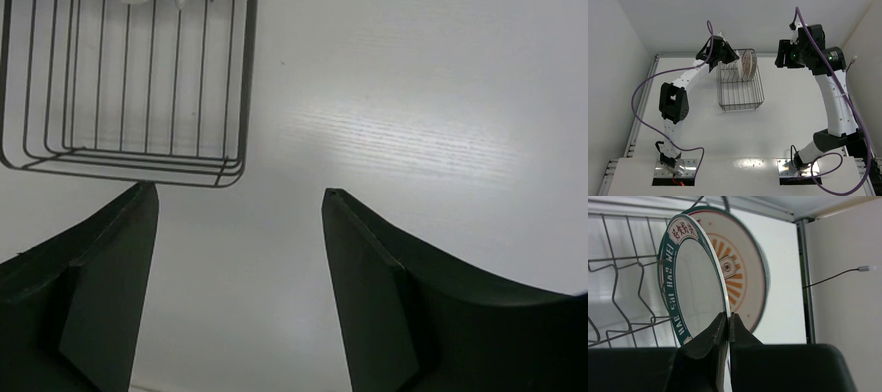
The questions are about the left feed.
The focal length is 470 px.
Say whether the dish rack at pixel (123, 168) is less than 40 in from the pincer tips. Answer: Yes
